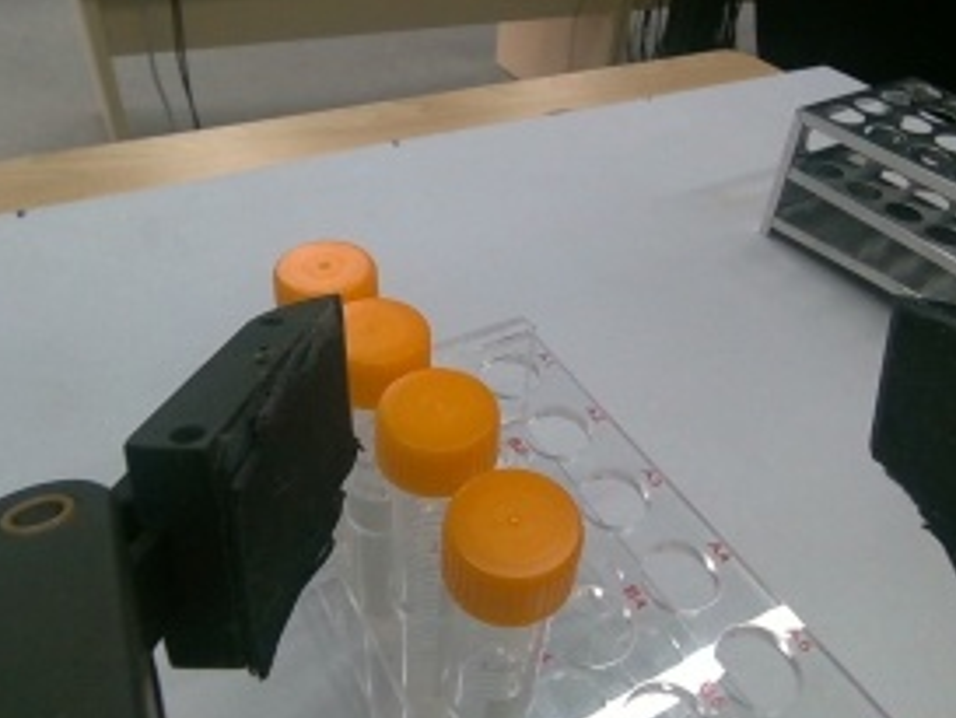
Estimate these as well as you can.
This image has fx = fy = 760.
(1) How wide does the orange cap at <513, 523> measure? [cm] No need to be exact. Number only.
Solution: 2
(2) Farther one, the orange cap at <513, 523> or the orange-capped tube at <327, 267>?
Solution: orange-capped tube
